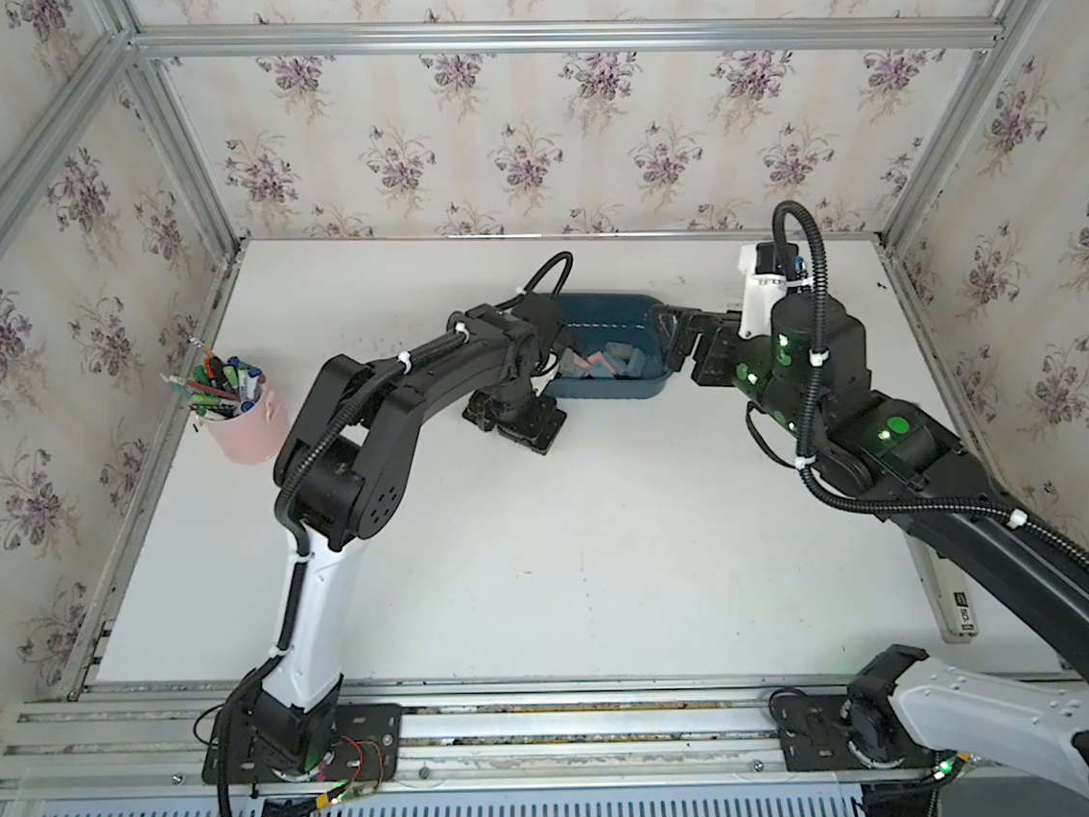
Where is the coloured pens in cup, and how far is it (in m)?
(220, 388), 0.902 m
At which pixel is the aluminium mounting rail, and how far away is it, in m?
(128, 739), 0.751 m
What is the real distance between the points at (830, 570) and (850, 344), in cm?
46.8
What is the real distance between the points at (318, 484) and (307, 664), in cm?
18.3
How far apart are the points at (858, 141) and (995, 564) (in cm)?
80.8
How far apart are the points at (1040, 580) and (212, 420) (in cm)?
84.0
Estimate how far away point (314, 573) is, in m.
0.578
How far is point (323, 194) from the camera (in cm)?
118.0
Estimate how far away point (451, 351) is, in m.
0.651
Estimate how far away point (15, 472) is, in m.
0.766
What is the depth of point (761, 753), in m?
0.736
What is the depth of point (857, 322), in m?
0.532
